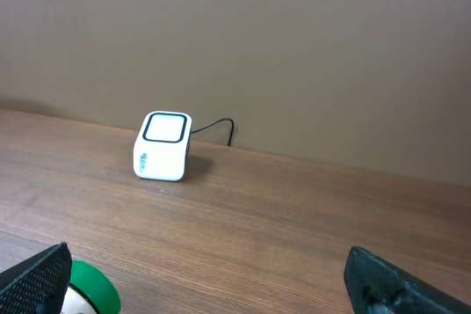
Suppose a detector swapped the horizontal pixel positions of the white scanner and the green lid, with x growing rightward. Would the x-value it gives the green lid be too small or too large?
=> too large
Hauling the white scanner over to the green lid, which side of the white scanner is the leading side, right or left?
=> left
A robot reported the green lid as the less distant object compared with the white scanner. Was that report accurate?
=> yes
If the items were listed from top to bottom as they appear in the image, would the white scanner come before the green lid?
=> yes
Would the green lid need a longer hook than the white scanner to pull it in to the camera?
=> no
